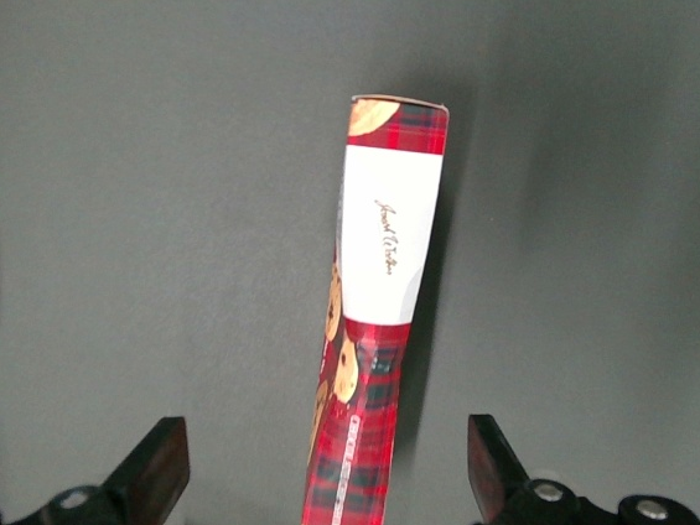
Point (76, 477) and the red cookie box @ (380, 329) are 265 mm apart.
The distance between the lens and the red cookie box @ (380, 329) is 201 mm.
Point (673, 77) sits 251 mm from the camera.
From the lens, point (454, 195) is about 273 mm away.
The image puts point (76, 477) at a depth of 328 mm.
